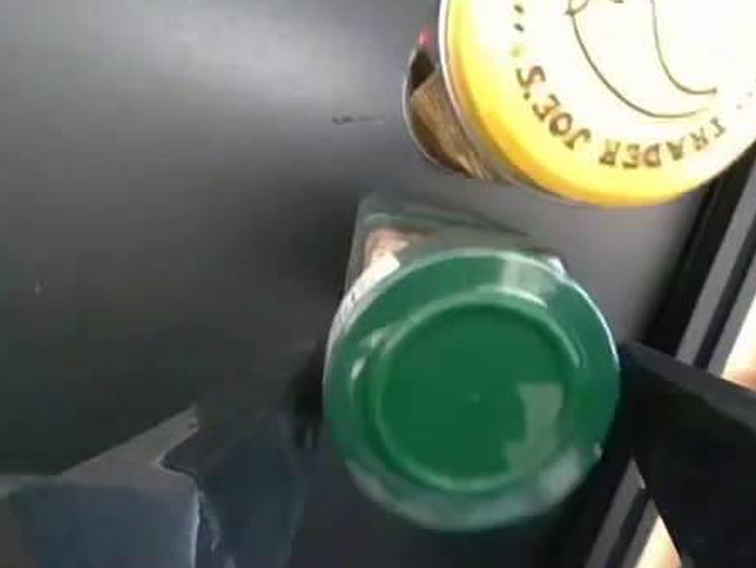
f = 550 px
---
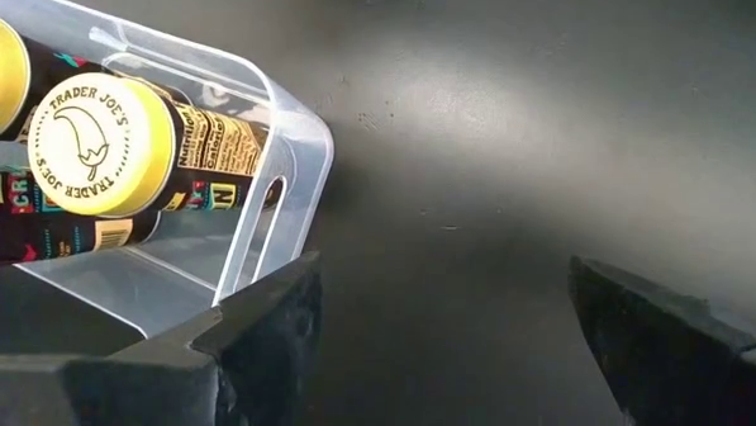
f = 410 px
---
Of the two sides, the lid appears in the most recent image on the left.
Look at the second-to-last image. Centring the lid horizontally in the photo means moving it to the left.
